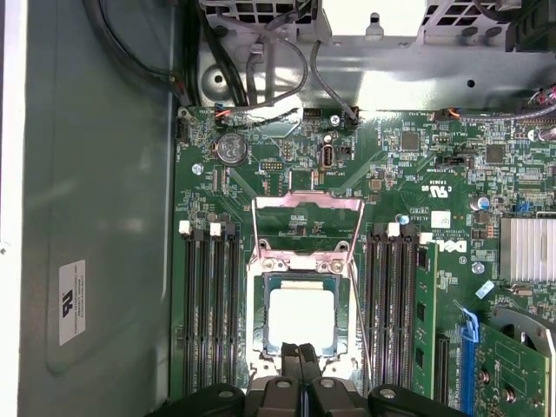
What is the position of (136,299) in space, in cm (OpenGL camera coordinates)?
(-8.0, -4.9, -19.3)

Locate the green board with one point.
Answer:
(399,174)

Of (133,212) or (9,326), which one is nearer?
(9,326)

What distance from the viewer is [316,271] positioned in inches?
9.16

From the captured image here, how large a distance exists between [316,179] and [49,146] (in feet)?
0.525

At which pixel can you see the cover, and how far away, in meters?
[259, 313], 0.237 meters

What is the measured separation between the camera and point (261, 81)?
25.6 cm

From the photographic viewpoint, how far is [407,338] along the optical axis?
23.2 centimetres

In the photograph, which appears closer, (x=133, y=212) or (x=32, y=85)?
(x=32, y=85)

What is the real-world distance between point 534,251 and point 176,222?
0.241 m

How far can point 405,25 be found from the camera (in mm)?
155

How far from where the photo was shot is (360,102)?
251 mm

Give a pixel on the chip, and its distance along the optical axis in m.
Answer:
(301,318), 0.229 m

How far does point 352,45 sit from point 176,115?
0.131 m

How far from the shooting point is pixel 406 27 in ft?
0.508

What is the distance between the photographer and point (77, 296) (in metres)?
0.137

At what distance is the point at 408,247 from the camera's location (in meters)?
0.229

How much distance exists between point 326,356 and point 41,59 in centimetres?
21.9

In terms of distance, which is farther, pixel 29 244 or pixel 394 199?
pixel 394 199

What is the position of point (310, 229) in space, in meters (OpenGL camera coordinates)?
(0.022, -0.012, -0.238)
